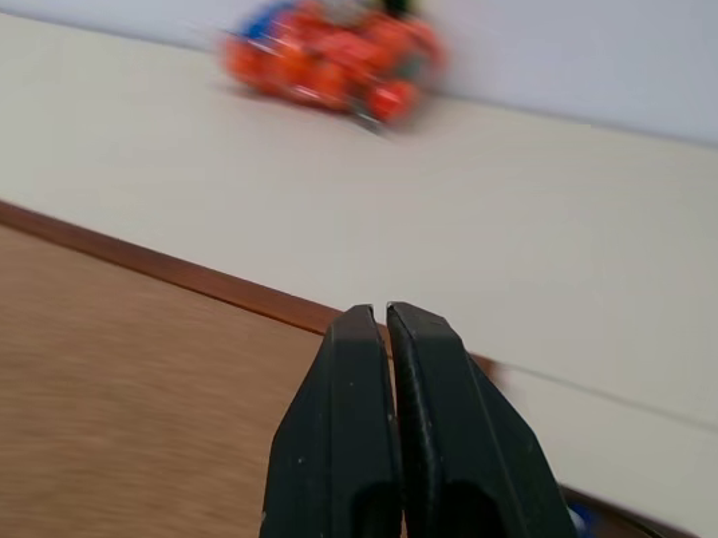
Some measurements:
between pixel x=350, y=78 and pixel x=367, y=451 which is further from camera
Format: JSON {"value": "pixel x=350, y=78"}
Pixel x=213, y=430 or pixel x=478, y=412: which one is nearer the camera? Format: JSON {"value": "pixel x=478, y=412"}
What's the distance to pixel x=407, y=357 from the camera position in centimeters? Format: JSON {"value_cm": 7.6}
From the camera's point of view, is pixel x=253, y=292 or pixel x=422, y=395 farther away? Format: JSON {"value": "pixel x=253, y=292"}
